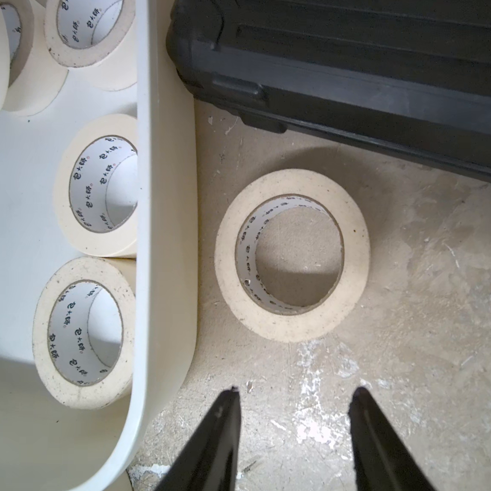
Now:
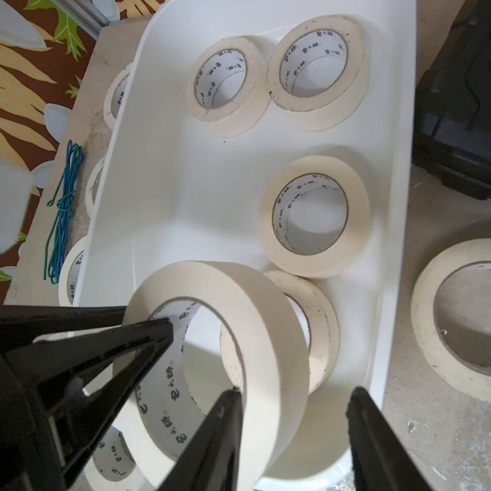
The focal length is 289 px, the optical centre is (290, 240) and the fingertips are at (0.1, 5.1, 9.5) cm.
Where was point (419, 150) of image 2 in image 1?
[194, 86]
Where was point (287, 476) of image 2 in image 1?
[69, 487]
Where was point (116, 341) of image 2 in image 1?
out of view
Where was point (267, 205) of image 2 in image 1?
[61, 183]
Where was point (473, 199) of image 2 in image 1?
[275, 134]
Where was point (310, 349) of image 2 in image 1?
[123, 336]
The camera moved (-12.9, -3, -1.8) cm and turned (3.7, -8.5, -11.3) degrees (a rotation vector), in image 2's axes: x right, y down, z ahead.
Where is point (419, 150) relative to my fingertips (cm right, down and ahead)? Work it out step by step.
Match in image 1: (194, 86)
Lens distortion: small
Without the rotation = (194, 86) rotated by (-3.7, 8.5, 11.3) degrees = (270, 103)
Shift in x = 270 - 419 = -149 px
Pixels from centre = 270 - 290 = -20 px
Depth = (focal length * move right - pixels from centre * move ahead) / shift = (289 * (-12.9) - (-20) * (-1.8)) / (-149) = (-3728.1 - 36) / (-149) = -3764.1 / (-149) = 25.3 cm
Right of the camera ≈ 11.3 cm
Down from the camera ≈ -7.4 cm
Offset = (right, down, depth) - fingertips = (11.3, -7.4, 25.3) - (0.1, 5.1, 9.5) = (11.2, -12.5, 15.8) cm
Would the fingertips close on that exact spot? no
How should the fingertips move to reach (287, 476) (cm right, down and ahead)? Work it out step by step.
Match in image 1: (69, 487)
Lens distortion: small
Without the rotation = (69, 487) rotated by (-3.7, 8.5, 11.3) degrees = (80, 449)
Shift in x = 80 - 287 = -207 px
Pixels from centre = 80 - 290 = -210 px
Depth = (focal length * move right - pixels from centre * move ahead) / shift = (289 * (-12.9) - (-210) * (-1.8)) / (-207) = (-3728.1 - 378) / (-207) = -4106.1 / (-207) = 19.8 cm
Right of the camera ≈ -0.2 cm
Down from the camera ≈ 15.1 cm
Offset = (right, down, depth) - fingertips = (-0.2, 15.1, 19.8) - (0.1, 5.1, 9.5) = (-0.3, 10.0, 10.3) cm
Would the fingertips close on that exact spot? no
